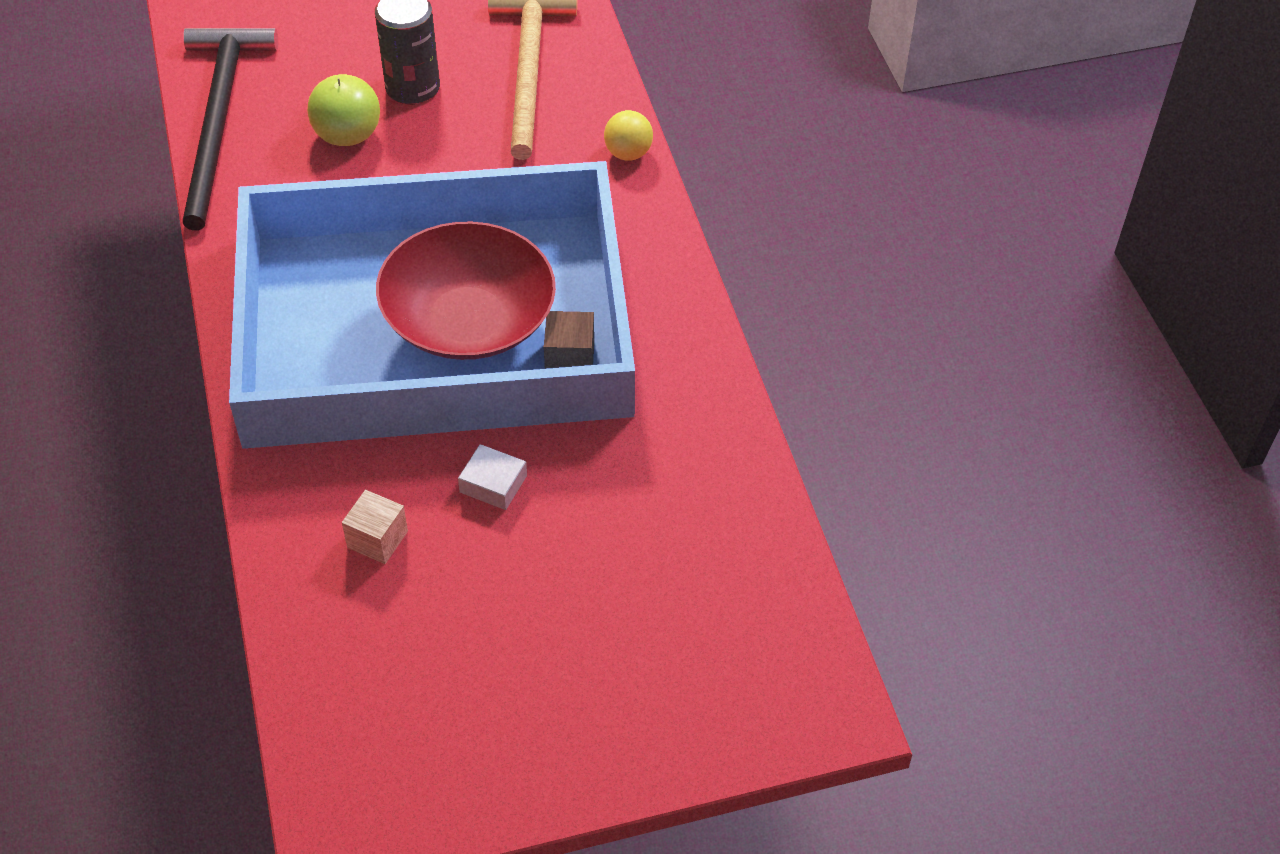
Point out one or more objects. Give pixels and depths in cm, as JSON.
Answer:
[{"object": "ball", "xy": [628, 135], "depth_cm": 198.2}, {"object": "block", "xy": [492, 477], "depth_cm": 171.6}]

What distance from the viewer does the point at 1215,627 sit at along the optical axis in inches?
98.91

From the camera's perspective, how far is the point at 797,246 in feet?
9.728

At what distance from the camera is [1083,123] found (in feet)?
10.359

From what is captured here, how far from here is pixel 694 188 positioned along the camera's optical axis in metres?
3.048

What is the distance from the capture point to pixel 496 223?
1.958 metres

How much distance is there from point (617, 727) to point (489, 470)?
0.981 ft

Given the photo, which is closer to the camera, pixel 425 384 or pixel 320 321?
pixel 425 384

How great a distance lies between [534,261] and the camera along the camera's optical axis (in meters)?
1.852

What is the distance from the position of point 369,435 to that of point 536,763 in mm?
407

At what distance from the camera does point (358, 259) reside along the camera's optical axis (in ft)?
6.309

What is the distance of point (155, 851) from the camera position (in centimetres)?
229.0

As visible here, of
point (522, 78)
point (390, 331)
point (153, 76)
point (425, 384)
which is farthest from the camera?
point (153, 76)

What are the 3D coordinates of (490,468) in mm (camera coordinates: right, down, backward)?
(-148, 41, -1723)

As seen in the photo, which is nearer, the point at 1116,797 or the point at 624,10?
the point at 1116,797

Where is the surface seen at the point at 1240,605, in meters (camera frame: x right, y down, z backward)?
(0.874, 0.260, -2.535)

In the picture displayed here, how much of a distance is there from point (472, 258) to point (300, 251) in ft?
0.666

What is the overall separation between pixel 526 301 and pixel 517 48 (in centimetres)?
44.7
